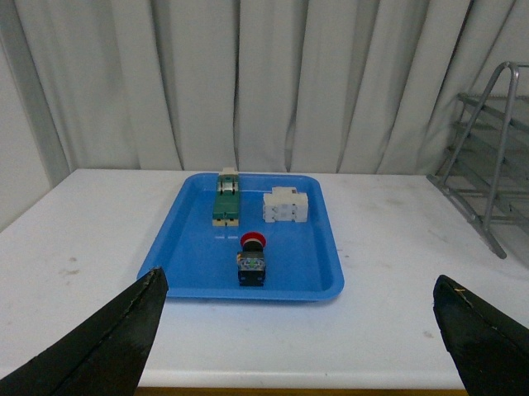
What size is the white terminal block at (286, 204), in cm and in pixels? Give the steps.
Real size ≈ 7.6 cm
Opposite edges: (263, 204), (307, 204)
Apparent size = 307 − 263 = 44 px
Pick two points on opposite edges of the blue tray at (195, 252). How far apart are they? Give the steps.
Real size ≈ 26.4 cm
Opposite edges: (158, 234), (333, 239)
Apparent size = √((333 − 158)² + (239 − 234)²) = 175 px
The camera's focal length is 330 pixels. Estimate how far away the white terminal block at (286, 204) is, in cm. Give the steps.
Distance from the camera = focal length × real size / apparent size = 330 × 7.6 / 44 = 57.0 cm
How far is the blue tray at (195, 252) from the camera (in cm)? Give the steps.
Distance from the camera = focal length × real size / apparent size = 330 × 26.4 / 175 = 49.8 cm
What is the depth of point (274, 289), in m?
0.449
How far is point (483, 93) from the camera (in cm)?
58.4
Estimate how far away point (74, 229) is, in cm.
56.0
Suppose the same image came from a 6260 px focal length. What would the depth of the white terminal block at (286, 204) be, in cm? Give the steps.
Distance from the camera = focal length × real size / apparent size = 6260 × 7.6 / 44 = 1081.3 cm
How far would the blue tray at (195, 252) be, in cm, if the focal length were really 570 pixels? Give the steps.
Distance from the camera = focal length × real size / apparent size = 570 × 26.4 / 175 = 86.0 cm
